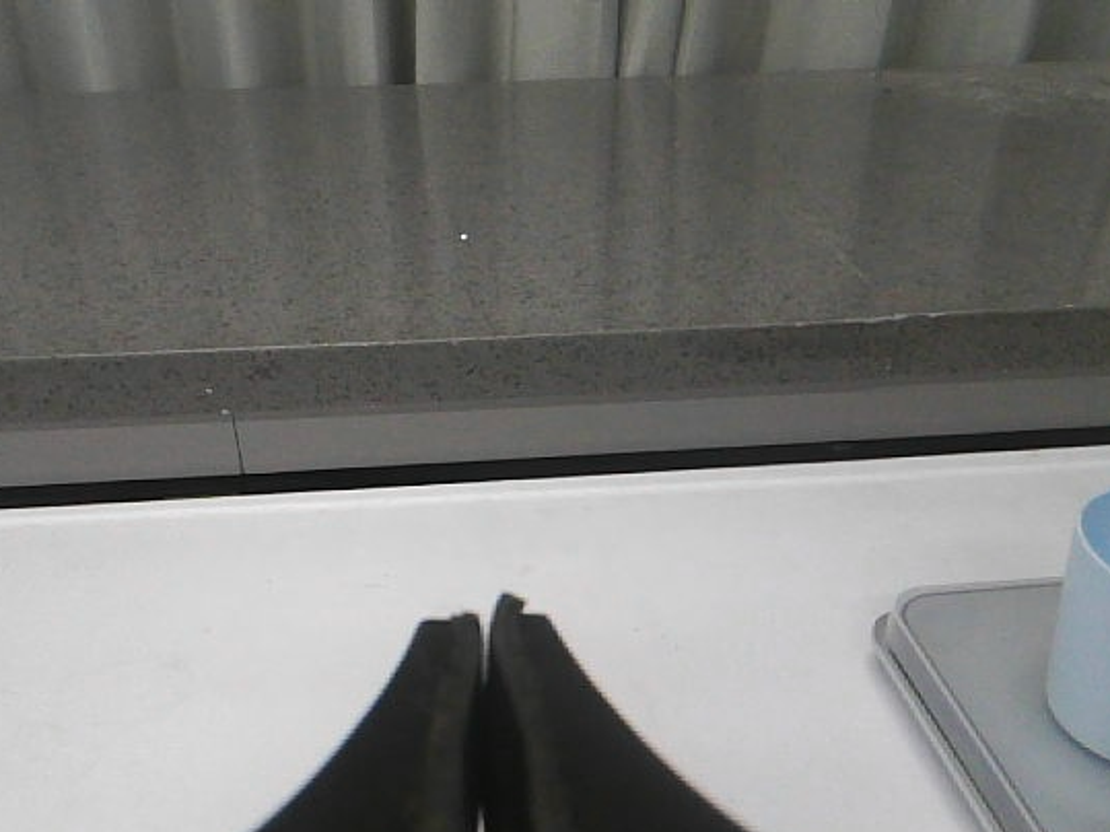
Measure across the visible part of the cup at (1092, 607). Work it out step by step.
True size: about 9.2 cm
Edge pixels: (1092, 501), (1092, 750)
Size in the image = 750 - 501 = 249 px
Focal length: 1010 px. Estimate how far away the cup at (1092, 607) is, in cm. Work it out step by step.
Depth = focal length * true size / size in the image = 1010 * 9.2 / 249 = 37.3 cm
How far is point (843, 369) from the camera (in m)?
0.577
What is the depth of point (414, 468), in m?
0.604
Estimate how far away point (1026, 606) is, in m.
0.444
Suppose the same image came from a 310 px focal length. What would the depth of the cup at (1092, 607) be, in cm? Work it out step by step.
Depth = focal length * true size / size in the image = 310 * 9.2 / 249 = 11.5 cm
